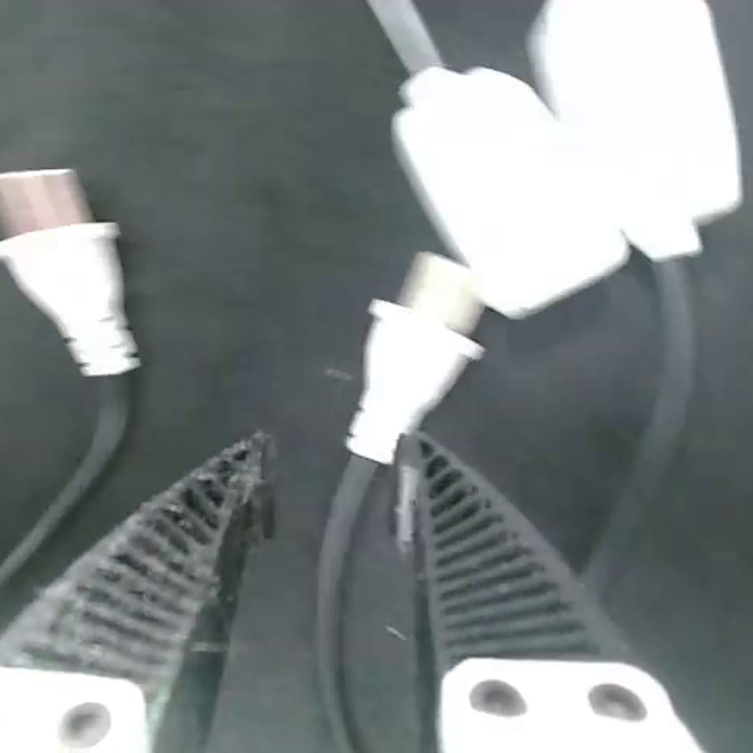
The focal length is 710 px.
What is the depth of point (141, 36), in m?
0.191
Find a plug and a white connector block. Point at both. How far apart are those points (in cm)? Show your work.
Plug: pixel (60, 254), depth ≈ 17.7 cm
White connector block: pixel (510, 192), depth ≈ 16.4 cm
Difference in the image plane ≈ 10.9 cm
Depth difference = 17.7 - 16.4 = 1.3 cm
Distance = √(difference in the image plane² + depth difference²) = √(10.9² + 1.3²) = 11.0 cm
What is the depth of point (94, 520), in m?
0.191
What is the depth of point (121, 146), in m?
0.191
